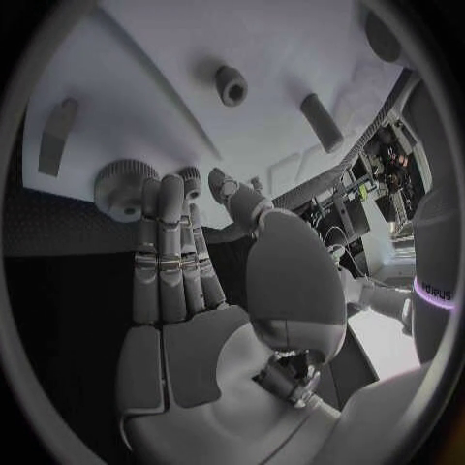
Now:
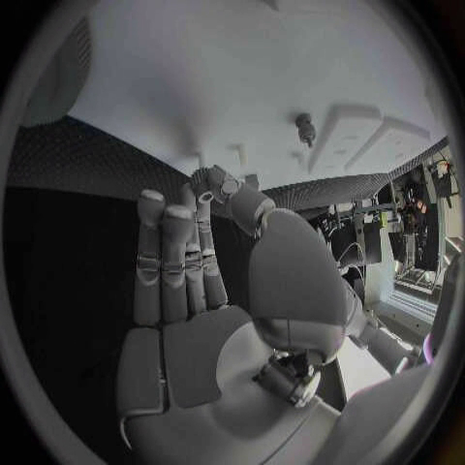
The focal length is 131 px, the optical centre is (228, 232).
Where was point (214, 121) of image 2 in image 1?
[210, 198]
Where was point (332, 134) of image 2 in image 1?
[273, 177]
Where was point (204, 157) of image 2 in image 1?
[205, 213]
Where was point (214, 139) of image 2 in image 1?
[210, 204]
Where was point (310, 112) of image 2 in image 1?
[257, 175]
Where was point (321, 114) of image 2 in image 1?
[263, 173]
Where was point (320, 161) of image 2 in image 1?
[274, 189]
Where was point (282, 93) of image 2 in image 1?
[239, 177]
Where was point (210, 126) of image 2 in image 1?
[208, 200]
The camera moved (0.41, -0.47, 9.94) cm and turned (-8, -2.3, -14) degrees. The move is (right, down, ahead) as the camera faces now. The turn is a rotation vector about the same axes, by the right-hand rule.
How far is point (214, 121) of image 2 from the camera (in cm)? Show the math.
Same point in image 1: (210, 198)
Lens distortion: too large to triangulate
Estimated depth ~ 8.5 cm
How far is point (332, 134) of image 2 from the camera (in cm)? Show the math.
Same point in image 1: (273, 177)
Lens distortion: too large to triangulate
Estimated depth ~ 8.3 cm
